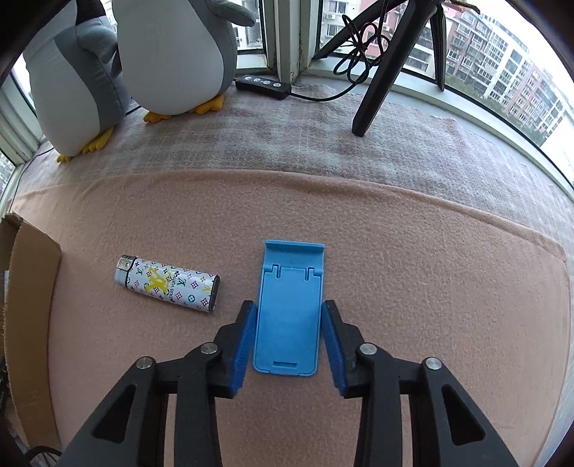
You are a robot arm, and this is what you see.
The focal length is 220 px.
is point (164, 339) closer than 240 mm to the camera
Answer in JSON. Answer: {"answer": true}
I'd like to know the distance between point (194, 370) and point (169, 341). (in millimetres) Answer in JSON. Answer: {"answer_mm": 72}
How far would I have to move to get from point (231, 208) to point (398, 80) in a straight line, in millimetres? Answer in JSON. Answer: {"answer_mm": 275}
How far away from the viewer does point (231, 208) sit, in millimetres? Answer in JSON. Answer: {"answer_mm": 149}
